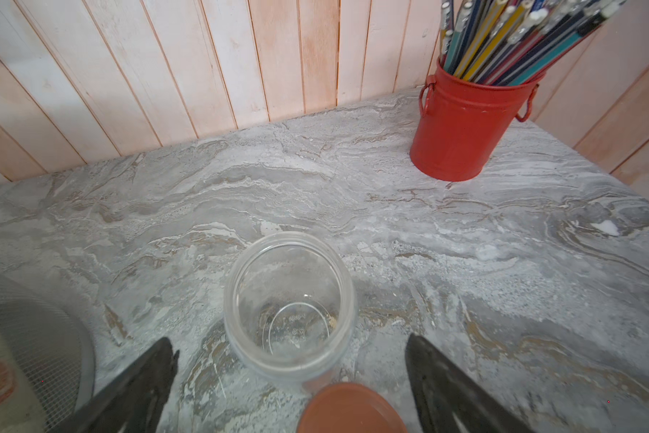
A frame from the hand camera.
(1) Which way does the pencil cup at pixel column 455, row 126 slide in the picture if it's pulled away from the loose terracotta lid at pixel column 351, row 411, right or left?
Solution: Right.
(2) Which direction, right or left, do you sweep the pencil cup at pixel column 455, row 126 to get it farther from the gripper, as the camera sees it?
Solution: Right.
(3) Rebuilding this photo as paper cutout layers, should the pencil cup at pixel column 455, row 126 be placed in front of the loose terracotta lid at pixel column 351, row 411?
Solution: No.
